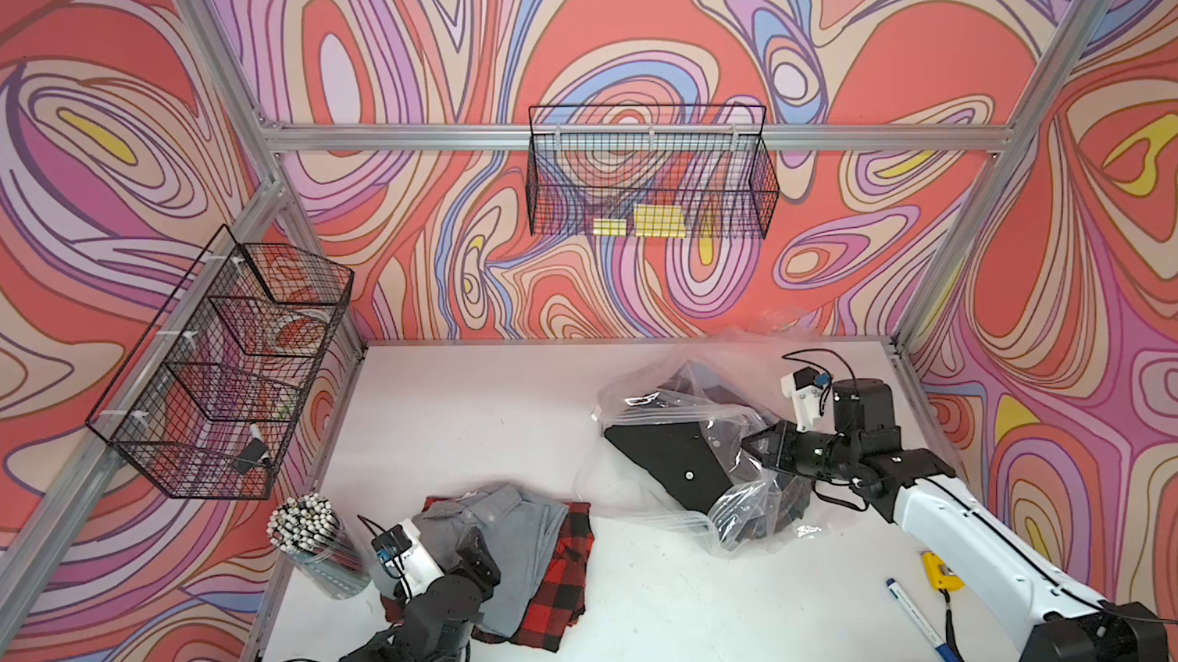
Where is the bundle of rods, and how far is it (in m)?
(305, 529), 0.750 m
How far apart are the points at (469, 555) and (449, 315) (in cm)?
65.8
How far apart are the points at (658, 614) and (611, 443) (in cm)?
29.9
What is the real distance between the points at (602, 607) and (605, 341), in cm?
59.6
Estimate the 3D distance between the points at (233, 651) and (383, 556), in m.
0.433
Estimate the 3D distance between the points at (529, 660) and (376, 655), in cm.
29.3
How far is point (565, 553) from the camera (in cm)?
89.5
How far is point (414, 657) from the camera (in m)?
0.564
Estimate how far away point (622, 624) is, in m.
0.853
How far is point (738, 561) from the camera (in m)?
0.913
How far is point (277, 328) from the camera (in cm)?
88.1
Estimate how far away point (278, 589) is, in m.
0.947
